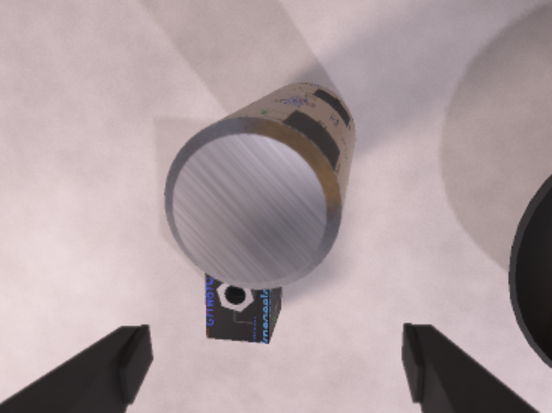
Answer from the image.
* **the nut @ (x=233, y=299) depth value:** 269 millimeters.
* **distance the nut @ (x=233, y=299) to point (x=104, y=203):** 101 millimeters.
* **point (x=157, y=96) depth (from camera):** 291 millimeters.
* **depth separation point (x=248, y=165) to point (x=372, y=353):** 161 millimeters.
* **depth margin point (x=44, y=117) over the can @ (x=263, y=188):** 151 millimeters.
